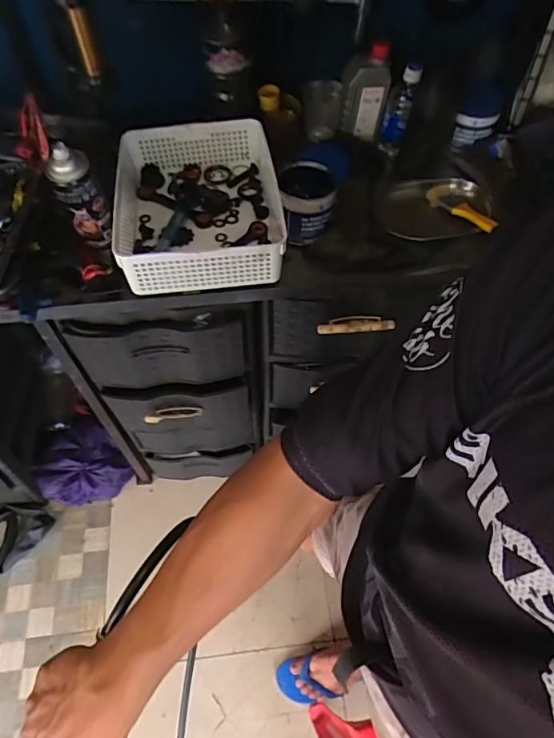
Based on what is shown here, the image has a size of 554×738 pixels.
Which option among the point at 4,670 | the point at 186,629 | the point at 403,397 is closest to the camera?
the point at 403,397

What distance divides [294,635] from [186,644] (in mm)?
1043

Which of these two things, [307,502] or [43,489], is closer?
[307,502]

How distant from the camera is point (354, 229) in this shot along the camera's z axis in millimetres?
850

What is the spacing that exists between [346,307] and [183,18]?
20.43 inches

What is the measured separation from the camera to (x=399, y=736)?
535 millimetres

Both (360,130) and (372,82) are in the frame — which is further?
(360,130)

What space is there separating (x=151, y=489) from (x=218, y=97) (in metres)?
1.094

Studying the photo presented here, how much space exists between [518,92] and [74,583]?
1.563 m

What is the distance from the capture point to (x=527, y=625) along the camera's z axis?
0.271m

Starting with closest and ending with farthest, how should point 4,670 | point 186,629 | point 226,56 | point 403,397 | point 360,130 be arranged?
point 403,397
point 186,629
point 226,56
point 360,130
point 4,670

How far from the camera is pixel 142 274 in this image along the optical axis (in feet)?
2.275

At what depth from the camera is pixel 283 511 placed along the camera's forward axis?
0.379 meters

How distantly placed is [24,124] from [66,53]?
14.7 centimetres

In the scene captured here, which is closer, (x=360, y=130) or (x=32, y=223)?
(x=32, y=223)

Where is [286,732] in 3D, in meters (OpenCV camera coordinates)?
(0.023, 0.891, 1.187)

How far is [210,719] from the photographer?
1.192 metres

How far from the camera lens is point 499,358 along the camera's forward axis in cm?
25.8

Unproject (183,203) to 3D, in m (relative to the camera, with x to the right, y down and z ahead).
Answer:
(-0.161, -0.286, 0.838)

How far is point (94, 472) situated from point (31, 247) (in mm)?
774

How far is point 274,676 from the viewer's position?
124.4 cm

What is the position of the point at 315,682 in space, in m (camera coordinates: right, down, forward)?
(0.097, 0.781, 1.208)

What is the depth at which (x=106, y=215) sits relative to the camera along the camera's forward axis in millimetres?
767
